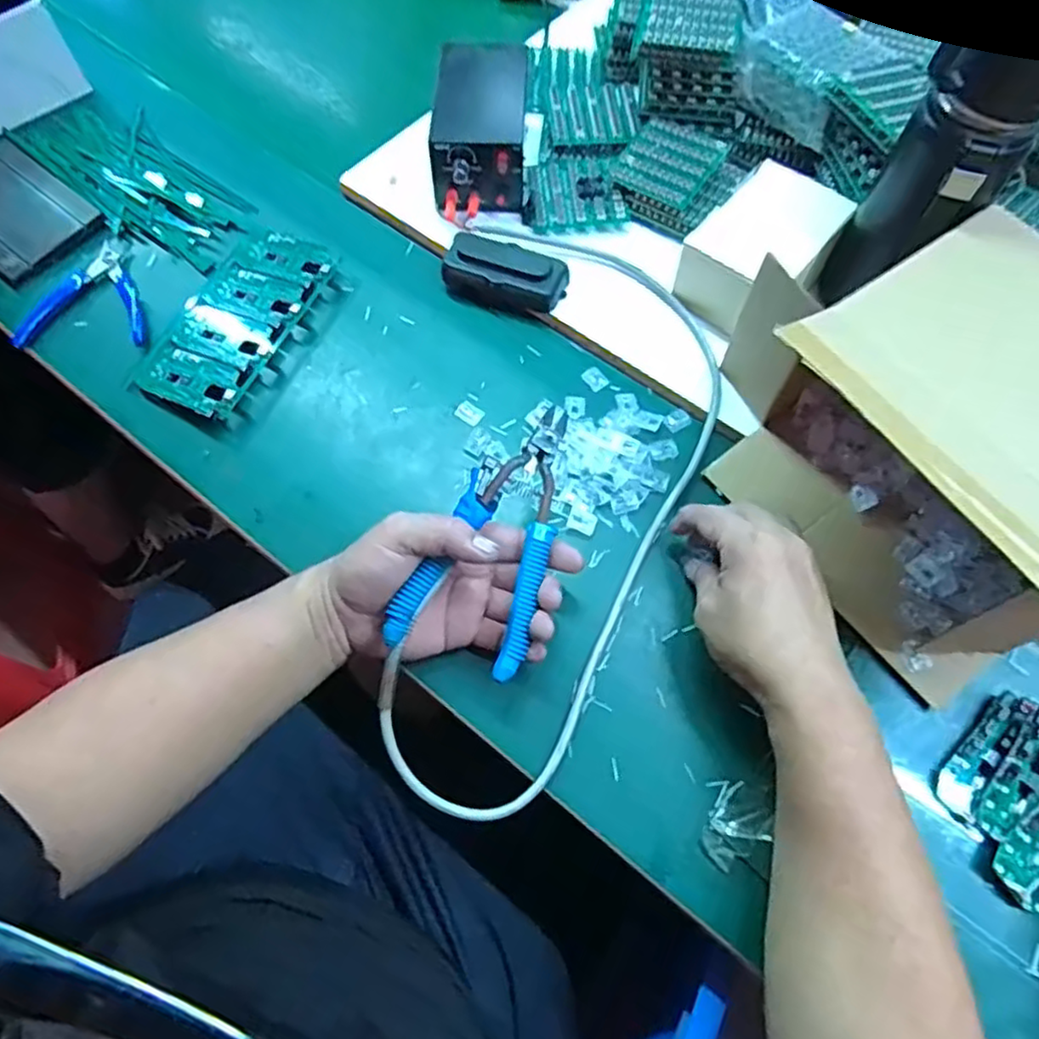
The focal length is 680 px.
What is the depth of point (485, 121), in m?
0.585
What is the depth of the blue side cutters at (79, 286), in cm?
60.3
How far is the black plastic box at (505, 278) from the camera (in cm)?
59.2
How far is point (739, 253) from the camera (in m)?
0.532
